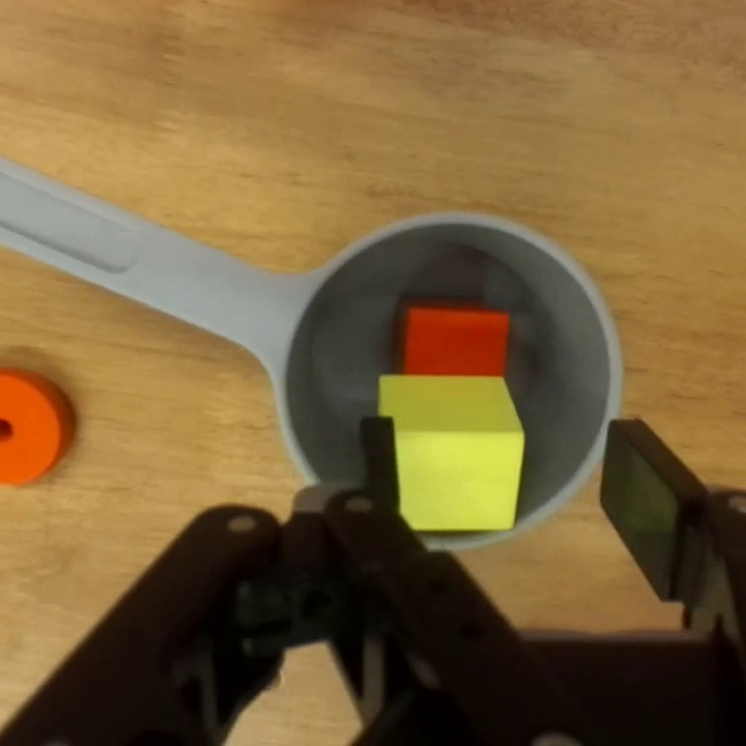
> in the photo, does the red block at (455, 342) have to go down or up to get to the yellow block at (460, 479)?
down
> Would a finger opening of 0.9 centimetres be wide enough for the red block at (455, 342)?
no
